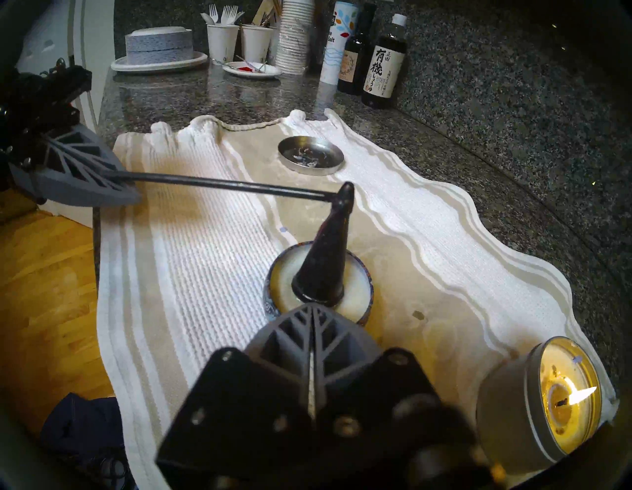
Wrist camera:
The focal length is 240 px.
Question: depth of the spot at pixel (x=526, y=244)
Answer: The spot at pixel (x=526, y=244) appears at a camera distance of 11 inches.

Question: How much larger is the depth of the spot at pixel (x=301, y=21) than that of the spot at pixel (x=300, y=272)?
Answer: The spot at pixel (x=301, y=21) is farther from the camera than the spot at pixel (x=300, y=272) by 16 inches.

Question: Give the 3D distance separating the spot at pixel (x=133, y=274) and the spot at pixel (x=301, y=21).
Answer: The direct distance between the spot at pixel (x=133, y=274) and the spot at pixel (x=301, y=21) works out to 29 inches.

